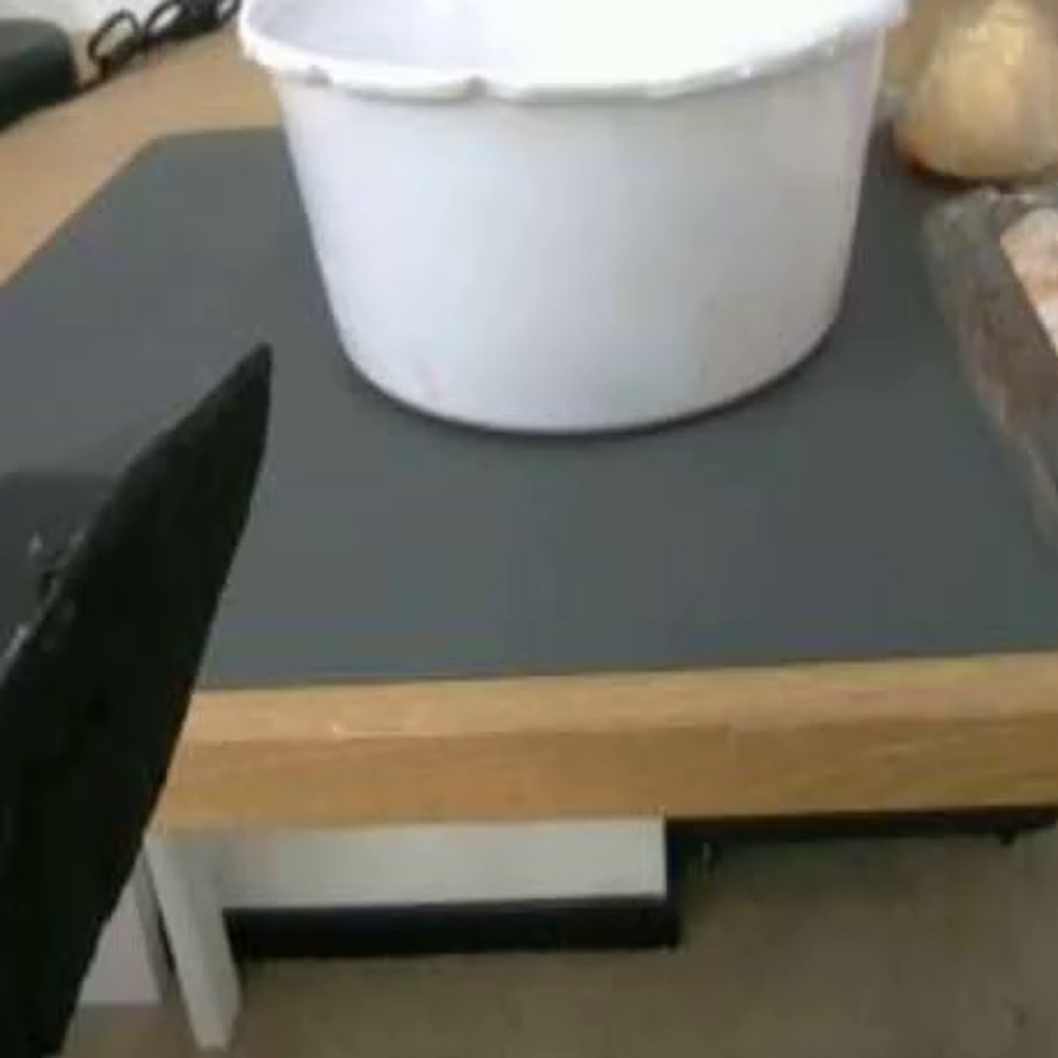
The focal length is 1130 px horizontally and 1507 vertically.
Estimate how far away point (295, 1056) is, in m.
1.113
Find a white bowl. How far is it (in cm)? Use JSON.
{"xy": [577, 130], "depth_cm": 29.8}
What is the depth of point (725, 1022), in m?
1.110
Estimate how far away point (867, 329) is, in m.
0.394
